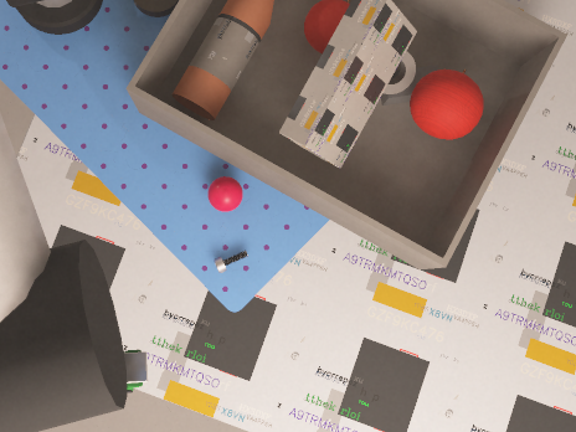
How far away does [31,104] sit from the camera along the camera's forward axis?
94.6cm

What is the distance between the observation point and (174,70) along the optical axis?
3.146 feet

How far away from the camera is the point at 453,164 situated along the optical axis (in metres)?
0.972

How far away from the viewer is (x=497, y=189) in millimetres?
977

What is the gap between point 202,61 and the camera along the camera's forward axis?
90.5 cm

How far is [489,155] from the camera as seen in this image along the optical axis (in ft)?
2.921

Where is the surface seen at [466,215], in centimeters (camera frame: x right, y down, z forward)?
(19.4, -0.1, 84.8)

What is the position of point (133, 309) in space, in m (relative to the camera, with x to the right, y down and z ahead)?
(-0.188, 0.114, 0.932)

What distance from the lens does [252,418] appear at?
930mm

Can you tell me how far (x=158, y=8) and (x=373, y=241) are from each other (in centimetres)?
39.5

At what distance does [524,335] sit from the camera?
0.962m

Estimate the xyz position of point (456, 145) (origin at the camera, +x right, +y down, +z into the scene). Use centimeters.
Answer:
(21.2, -8.9, 97.5)

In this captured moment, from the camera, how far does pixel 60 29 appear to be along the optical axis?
3.062 feet
